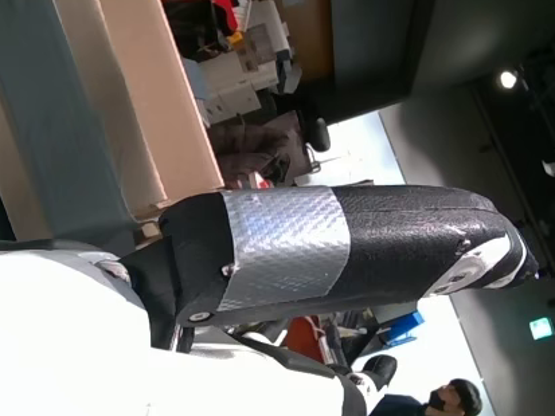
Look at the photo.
What's the camera depth reading for pixel 499,173?
6.31 metres
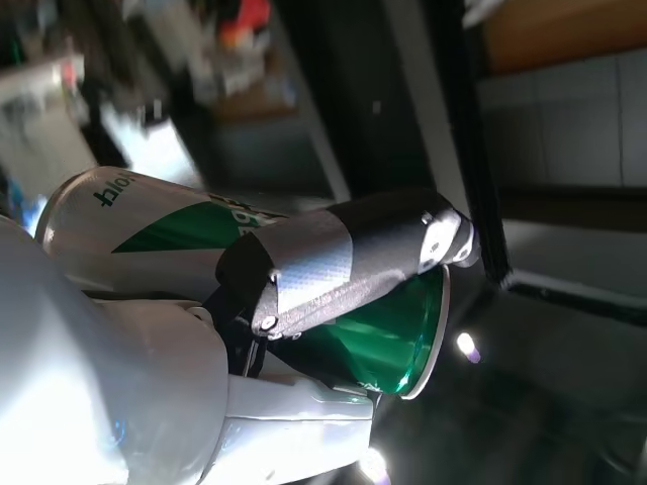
What's the camera depth reading for pixel 50,153?
1.68 metres
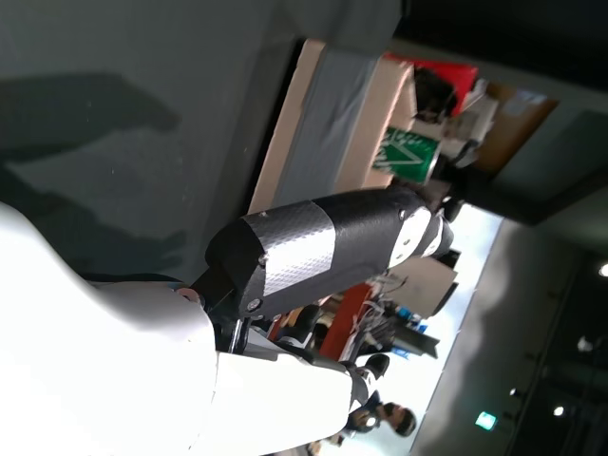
What's the camera depth reading for pixel 526,50?
3.08 metres
